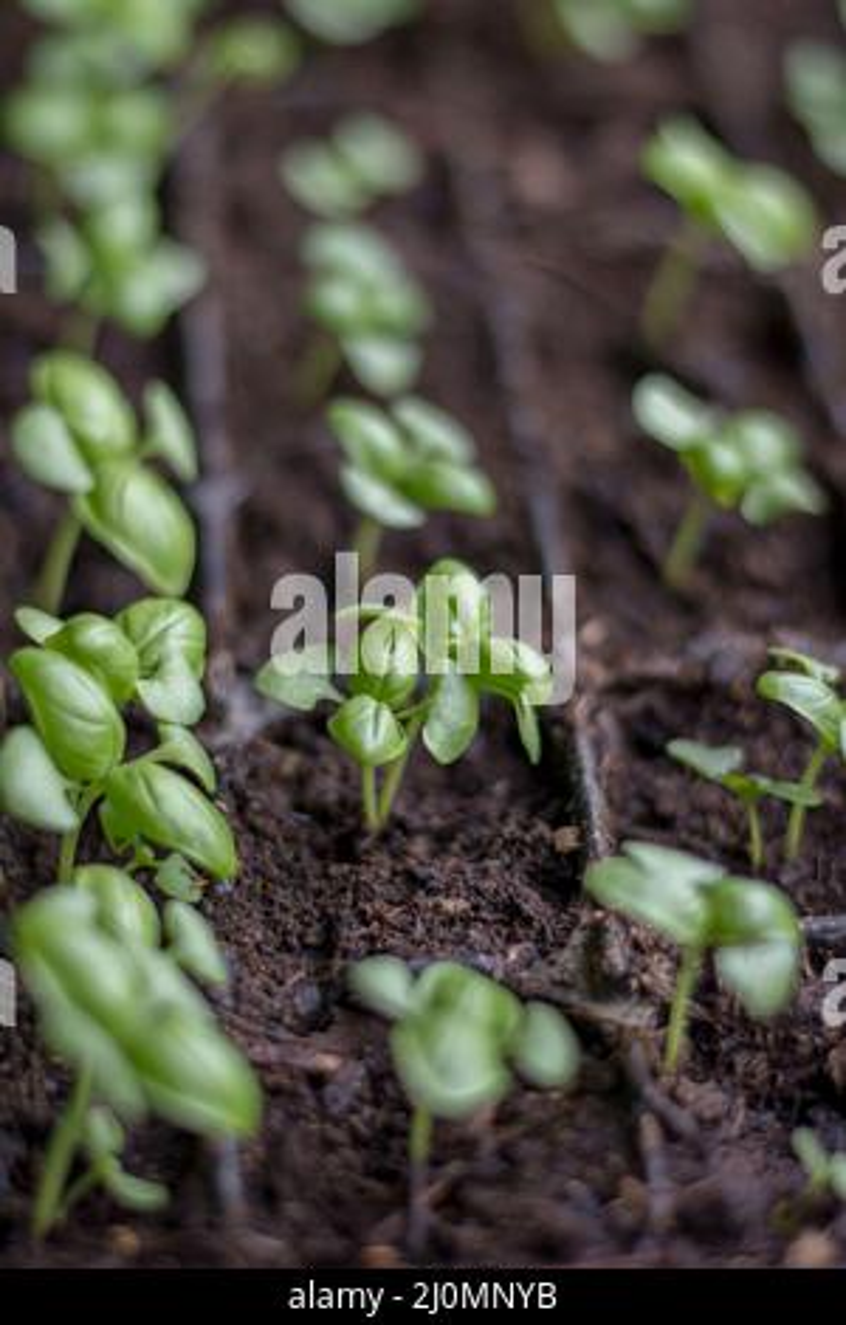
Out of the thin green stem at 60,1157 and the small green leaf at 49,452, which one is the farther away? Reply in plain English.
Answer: The small green leaf is deeper.
